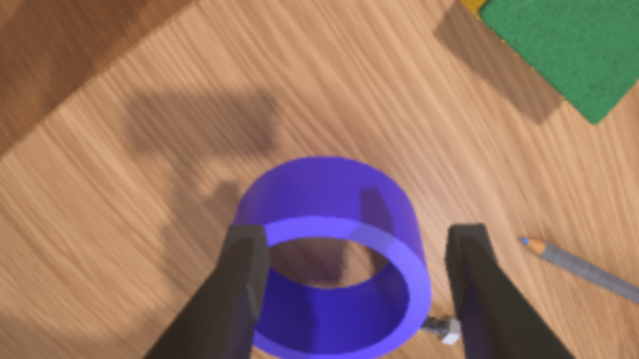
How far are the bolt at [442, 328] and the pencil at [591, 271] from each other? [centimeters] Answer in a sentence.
The pencil at [591, 271] lies at a distance from the bolt at [442, 328] of about 9.3 centimeters.
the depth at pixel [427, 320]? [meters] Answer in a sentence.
The camera is separated from pixel [427, 320] by 0.269 meters.
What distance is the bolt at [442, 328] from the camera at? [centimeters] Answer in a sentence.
The bolt at [442, 328] appears at a camera distance of 27.0 centimeters.
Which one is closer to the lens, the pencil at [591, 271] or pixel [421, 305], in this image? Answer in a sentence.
Comparing the pencil at [591, 271] with pixel [421, 305], the nearer to the camera is pixel [421, 305].
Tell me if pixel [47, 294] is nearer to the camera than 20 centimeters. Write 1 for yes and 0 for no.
0
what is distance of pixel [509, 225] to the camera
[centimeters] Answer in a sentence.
Looking through the camera, pixel [509, 225] is about 24.3 centimeters away.
